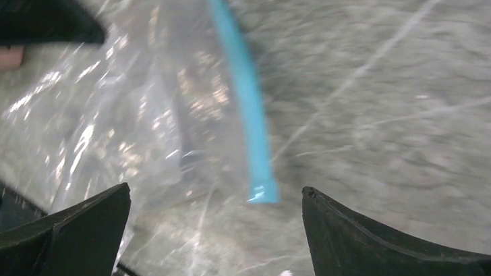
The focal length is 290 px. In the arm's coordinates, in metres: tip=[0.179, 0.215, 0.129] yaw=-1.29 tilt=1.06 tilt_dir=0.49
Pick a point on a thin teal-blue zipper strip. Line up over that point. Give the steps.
Thin teal-blue zipper strip: pixel (230, 38)
Going straight down, the gripper lands at: (267, 195)
Error right in the image ≈ -0.032 m
Error up in the image ≈ 0.155 m
Image right, in the arm's axes = (cos(yaw), sin(yaw)) = (cos(-1.29), sin(-1.29)) = (0.277, -0.961)
Image up, in the arm's axes = (-sin(yaw), cos(yaw)) = (0.961, 0.277)
Move = error right × image right + error up × image up = -0.032 × (0.277, -0.961) + 0.155 × (0.961, 0.277) = (0.140, 0.074) m
New position = tip + move = (0.179, 0.215) + (0.140, 0.074) = (0.319, 0.289) m
Length of the move = √(0.140² + 0.074²) = 0.158 m
Lined up before moving (within 0.02 m)? 0.158 ≥ 0.02, so no
